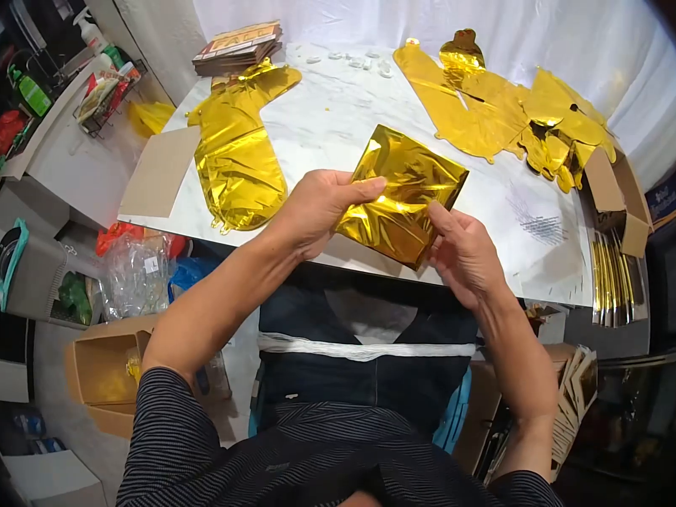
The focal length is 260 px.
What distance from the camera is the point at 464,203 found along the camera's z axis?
37.1cm

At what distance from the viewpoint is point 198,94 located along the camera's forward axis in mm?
492

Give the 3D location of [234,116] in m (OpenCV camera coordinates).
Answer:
(-0.209, -0.277, 0.445)

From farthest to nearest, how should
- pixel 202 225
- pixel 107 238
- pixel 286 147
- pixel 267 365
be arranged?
1. pixel 107 238
2. pixel 267 365
3. pixel 286 147
4. pixel 202 225

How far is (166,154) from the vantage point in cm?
42.2

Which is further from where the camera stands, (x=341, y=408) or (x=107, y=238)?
(x=107, y=238)

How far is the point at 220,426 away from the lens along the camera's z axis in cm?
71.4

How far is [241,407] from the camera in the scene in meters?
0.80

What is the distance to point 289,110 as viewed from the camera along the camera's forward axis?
0.44 metres

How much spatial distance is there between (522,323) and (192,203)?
517mm

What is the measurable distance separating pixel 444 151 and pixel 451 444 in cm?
69.5

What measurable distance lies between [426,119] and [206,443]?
0.58 m

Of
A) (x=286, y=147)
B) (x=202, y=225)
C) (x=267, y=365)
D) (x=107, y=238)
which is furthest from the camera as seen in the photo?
(x=107, y=238)

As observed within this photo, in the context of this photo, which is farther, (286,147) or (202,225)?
(286,147)

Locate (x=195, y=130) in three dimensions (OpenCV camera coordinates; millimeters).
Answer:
(-298, -257, 441)

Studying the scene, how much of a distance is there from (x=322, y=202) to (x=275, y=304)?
0.34 m

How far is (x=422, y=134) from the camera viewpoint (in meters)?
0.41

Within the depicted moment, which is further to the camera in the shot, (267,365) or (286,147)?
(267,365)

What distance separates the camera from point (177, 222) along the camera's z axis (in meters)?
0.38

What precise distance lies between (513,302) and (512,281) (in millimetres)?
108

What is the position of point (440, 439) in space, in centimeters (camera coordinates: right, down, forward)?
(27.6, 49.3, 51.8)

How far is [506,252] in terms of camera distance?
345 mm

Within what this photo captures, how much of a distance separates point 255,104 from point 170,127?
0.21m
